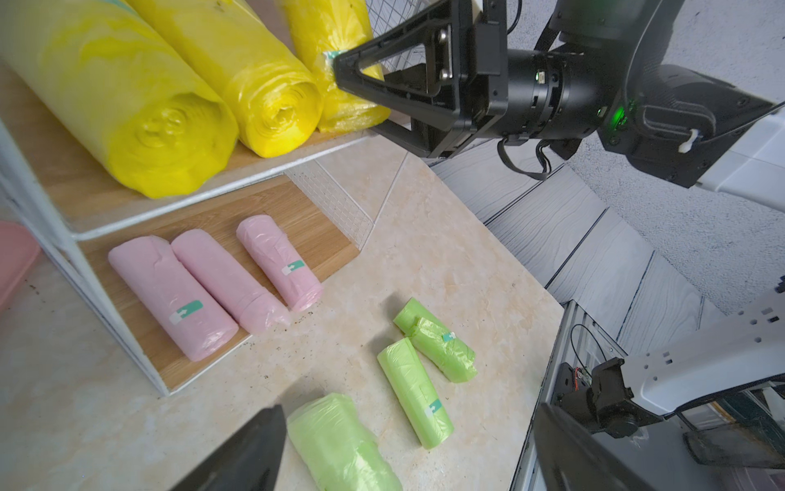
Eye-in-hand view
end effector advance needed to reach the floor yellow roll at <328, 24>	5 inches
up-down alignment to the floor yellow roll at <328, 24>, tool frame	Up by 5 inches
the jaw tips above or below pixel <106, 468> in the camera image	Above
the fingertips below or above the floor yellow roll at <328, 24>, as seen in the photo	Below
